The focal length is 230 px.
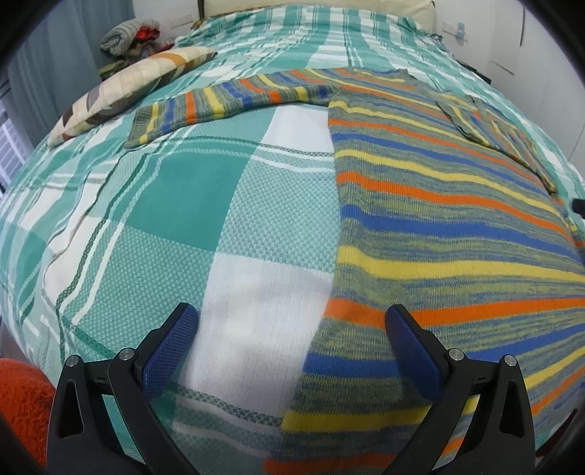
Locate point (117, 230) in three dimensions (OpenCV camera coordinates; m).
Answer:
(-0.112, -0.007, 0.116)

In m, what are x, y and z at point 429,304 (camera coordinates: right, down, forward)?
(0.067, 0.030, 0.090)

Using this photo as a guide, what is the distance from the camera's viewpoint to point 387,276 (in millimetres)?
100

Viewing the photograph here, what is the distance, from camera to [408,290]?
3.74 inches

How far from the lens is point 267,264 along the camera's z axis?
0.349 feet

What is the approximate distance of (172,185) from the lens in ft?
0.44

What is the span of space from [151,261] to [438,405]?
0.453ft

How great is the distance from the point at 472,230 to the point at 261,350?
0.14m

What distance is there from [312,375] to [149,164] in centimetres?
18.3

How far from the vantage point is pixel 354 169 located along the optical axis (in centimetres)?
13.9

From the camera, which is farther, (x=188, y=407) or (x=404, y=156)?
(x=404, y=156)

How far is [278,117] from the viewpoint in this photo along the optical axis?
0.608 feet

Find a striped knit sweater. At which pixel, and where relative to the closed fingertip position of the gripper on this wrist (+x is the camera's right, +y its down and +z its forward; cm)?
(438,219), offset (9.1, -4.9, -1.5)

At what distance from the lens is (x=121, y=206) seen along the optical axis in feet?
0.41

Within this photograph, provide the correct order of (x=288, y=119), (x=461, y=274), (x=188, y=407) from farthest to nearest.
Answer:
(x=288, y=119), (x=461, y=274), (x=188, y=407)

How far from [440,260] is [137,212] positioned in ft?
0.61

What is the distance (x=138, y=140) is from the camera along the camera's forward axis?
17.8cm

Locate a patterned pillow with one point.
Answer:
(128, 91)

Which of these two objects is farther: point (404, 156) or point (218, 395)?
point (404, 156)
